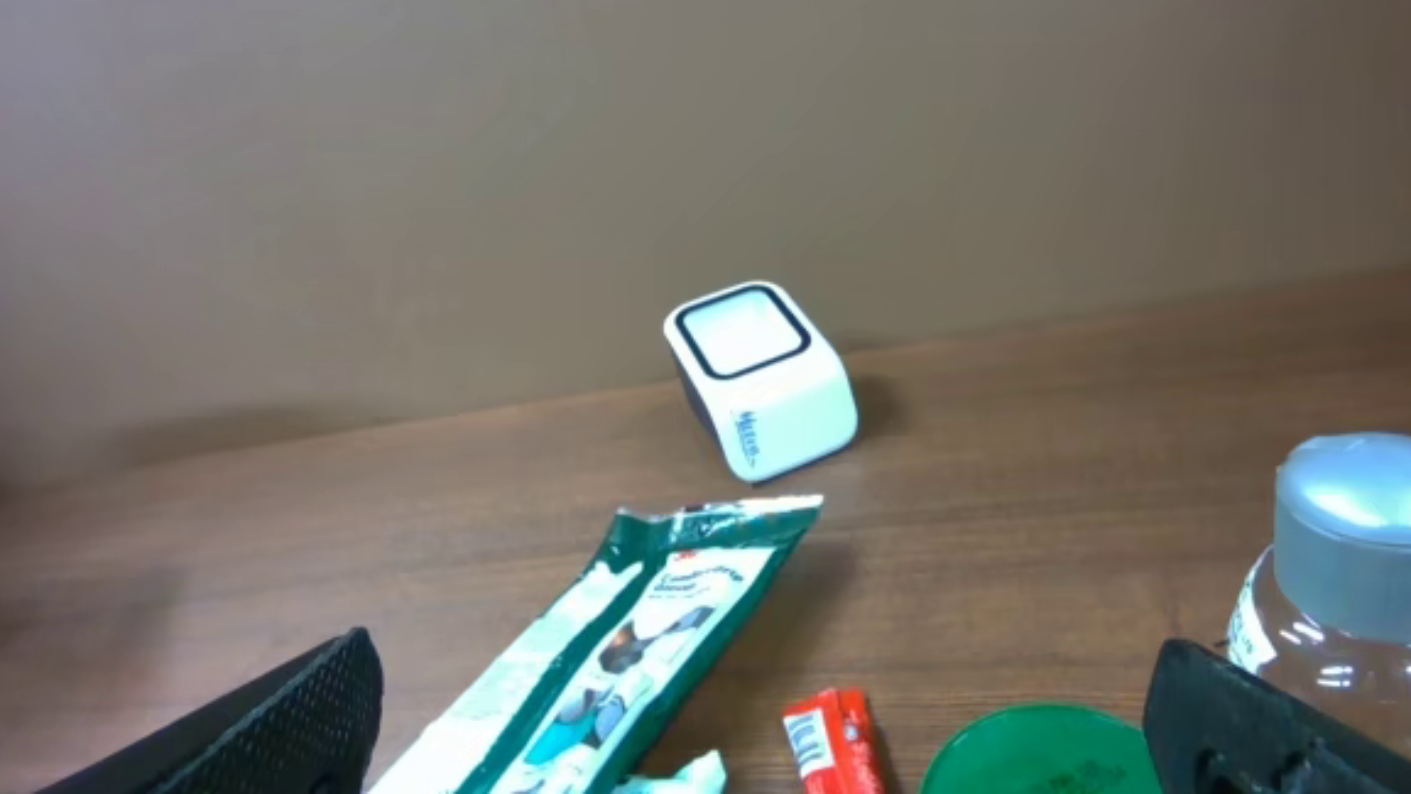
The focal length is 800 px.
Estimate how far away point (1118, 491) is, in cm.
40.0
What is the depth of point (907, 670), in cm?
33.1
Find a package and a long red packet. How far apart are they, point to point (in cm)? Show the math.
Package: at (518, 758), depth ≈ 30.1 cm
Long red packet: at (829, 726), depth ≈ 30.1 cm
Gap in the image plane ≈ 11.9 cm
Depth gap = 30.1 − 30.1 = 0.0 cm
Distance = √(gap in the image plane² + depth gap²) = √(11.9² + 0.0²) = 11.9 cm
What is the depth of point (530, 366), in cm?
69.2
